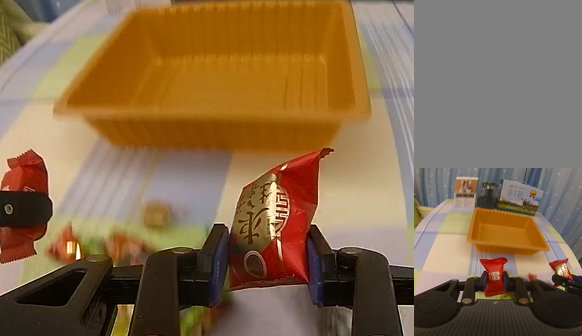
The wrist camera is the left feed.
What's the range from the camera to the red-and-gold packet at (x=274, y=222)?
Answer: 130 mm
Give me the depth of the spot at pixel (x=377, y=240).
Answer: 259 mm
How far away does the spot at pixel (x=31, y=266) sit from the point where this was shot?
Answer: 299 mm
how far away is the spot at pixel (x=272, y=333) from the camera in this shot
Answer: 229 mm
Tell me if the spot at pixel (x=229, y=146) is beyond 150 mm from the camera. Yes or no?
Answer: Yes
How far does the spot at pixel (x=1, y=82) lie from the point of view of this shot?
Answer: 552 mm
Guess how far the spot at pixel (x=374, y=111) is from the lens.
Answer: 359 mm
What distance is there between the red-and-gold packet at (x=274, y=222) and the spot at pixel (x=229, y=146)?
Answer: 218 mm
